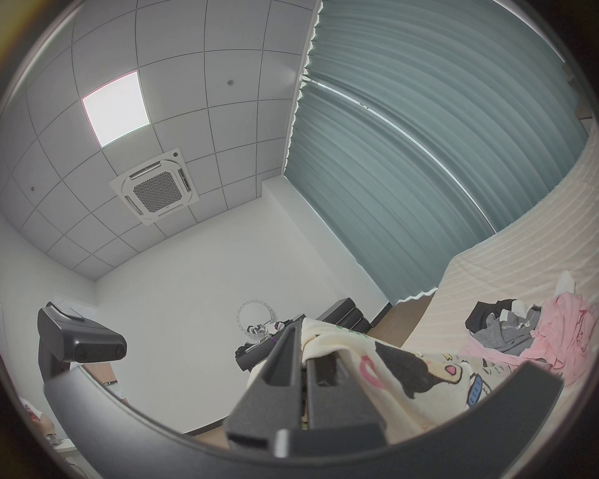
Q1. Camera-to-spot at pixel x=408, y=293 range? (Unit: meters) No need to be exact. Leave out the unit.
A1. 1.8

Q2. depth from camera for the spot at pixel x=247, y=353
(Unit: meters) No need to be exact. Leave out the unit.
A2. 1.5

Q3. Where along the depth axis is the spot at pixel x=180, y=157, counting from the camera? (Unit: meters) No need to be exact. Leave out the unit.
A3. 1.5

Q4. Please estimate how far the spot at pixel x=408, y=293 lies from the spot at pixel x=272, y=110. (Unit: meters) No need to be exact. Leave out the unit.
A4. 3.0

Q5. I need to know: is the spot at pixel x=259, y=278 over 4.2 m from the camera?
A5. no

